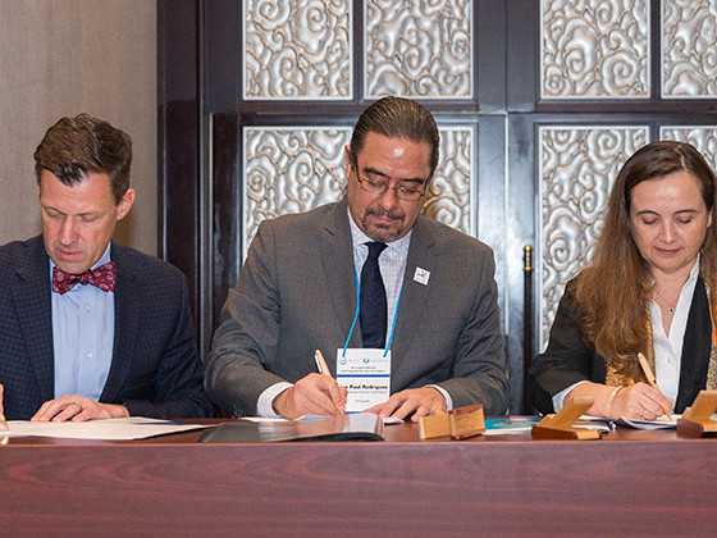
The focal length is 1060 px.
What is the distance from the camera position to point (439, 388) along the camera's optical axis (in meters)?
2.57

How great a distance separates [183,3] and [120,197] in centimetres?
249

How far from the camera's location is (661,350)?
9.17 feet

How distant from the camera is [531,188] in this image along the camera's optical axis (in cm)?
495

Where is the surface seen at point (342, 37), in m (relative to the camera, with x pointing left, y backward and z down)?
(0.08, -4.98, -1.09)

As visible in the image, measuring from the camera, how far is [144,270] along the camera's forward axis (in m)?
2.89

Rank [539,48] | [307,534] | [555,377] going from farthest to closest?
[539,48], [555,377], [307,534]

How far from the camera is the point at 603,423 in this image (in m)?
2.10

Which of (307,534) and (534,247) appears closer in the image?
(307,534)

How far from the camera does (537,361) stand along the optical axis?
2842 millimetres

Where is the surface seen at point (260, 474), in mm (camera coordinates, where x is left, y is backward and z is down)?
(156, -1689, 328)

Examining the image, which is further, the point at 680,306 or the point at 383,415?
the point at 680,306

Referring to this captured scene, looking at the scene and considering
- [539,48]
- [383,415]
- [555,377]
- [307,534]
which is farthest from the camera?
[539,48]

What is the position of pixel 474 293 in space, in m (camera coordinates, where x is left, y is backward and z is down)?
(-0.32, -2.90, 0.07)

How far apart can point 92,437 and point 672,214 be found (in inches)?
64.7

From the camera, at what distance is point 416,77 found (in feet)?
16.3

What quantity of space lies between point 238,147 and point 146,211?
0.53 meters

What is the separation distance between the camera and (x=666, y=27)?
16.2ft

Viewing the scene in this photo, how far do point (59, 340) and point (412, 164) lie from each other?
3.34 ft

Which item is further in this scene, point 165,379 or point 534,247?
point 534,247

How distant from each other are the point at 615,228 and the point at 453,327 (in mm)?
532

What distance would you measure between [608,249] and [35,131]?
2.25 m

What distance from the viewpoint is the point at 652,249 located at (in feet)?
9.20
